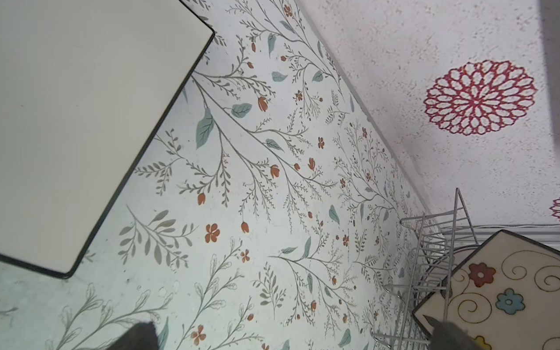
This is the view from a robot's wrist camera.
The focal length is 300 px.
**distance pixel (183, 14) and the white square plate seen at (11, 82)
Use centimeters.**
My estimate is 13.1 cm.

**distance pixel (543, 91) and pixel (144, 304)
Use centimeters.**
My estimate is 61.8 cm.

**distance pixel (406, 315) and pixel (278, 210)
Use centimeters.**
My estimate is 38.4 cm.

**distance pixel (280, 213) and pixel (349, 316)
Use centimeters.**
My estimate is 19.8 cm.

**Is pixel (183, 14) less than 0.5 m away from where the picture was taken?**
Yes

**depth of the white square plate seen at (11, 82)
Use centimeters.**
I'd say 18.7 cm.

